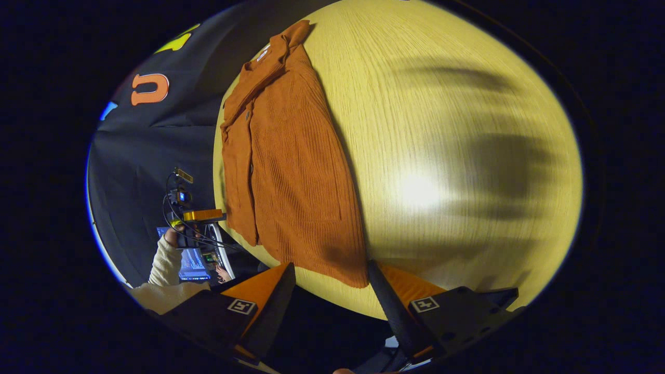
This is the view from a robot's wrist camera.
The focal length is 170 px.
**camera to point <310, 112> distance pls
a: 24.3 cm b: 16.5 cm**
b

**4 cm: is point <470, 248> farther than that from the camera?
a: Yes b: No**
a

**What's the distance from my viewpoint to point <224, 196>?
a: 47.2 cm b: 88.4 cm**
a

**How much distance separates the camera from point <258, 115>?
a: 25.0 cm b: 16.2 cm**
a

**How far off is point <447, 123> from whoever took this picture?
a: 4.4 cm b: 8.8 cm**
b

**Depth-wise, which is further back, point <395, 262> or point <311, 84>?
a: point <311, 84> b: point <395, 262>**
a

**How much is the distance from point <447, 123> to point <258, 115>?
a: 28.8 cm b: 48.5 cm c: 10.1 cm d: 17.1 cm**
a

